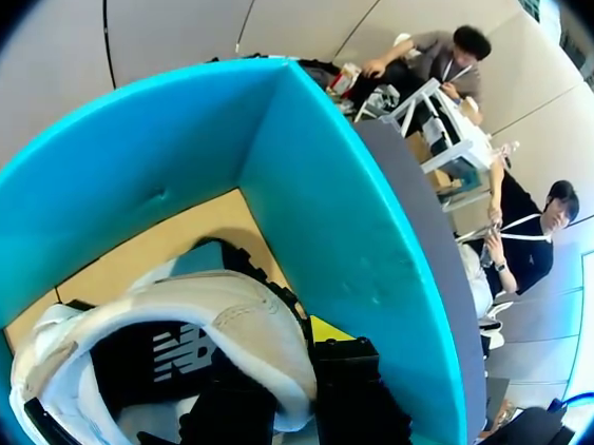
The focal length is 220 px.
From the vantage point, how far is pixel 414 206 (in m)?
0.310

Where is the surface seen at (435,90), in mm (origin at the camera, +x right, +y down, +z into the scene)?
(674, -665, 793)

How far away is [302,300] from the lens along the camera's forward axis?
0.605ft

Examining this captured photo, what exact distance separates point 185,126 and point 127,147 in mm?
29

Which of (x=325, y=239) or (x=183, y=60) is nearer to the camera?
(x=325, y=239)

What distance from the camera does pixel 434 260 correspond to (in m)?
0.296

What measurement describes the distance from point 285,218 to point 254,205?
4.6cm

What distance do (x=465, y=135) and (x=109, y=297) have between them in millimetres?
1178

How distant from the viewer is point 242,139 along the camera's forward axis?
12.5 centimetres

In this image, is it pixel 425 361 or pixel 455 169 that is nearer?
pixel 425 361

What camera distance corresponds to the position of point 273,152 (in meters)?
0.122

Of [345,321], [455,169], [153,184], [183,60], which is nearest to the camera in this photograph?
[153,184]

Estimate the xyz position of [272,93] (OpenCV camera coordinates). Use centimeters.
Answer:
(-1.2, -6.4, 9.6)

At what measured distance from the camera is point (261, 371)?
58 mm

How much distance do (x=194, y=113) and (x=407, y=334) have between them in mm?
144

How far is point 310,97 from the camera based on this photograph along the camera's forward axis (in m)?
0.082

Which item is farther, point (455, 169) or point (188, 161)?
point (455, 169)

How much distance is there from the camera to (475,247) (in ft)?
2.624

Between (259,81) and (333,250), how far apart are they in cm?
9.1

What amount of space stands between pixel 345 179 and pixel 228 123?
0.217 ft

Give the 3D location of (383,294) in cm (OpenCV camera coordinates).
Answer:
(4.1, 3.4, 9.6)

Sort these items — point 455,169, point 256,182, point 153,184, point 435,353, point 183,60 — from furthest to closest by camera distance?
point 183,60
point 455,169
point 256,182
point 153,184
point 435,353

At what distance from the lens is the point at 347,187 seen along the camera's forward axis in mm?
89
